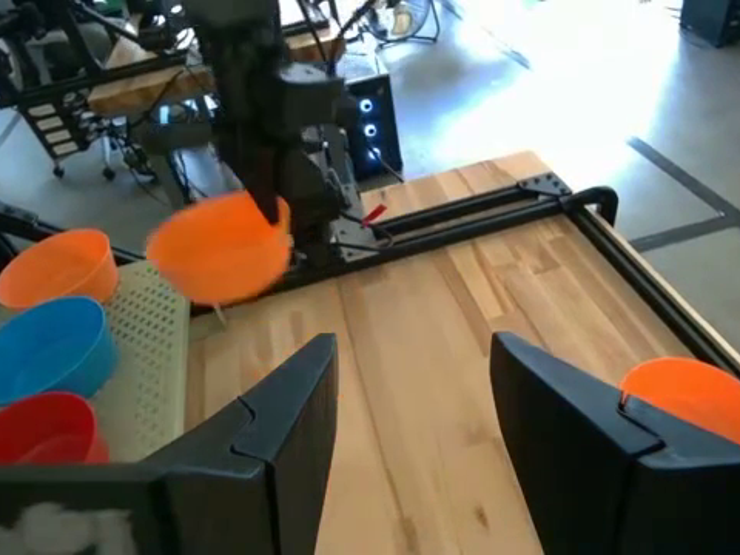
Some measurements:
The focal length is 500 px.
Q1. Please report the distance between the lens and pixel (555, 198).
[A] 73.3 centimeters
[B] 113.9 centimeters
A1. A

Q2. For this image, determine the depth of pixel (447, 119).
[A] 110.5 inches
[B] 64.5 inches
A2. A

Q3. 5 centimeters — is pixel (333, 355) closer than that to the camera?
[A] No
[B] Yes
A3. A

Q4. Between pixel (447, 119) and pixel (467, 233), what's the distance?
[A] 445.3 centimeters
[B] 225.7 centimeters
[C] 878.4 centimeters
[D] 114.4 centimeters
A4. B

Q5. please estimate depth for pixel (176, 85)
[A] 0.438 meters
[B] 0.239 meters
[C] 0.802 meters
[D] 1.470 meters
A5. D

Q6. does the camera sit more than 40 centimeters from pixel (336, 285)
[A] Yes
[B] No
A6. A

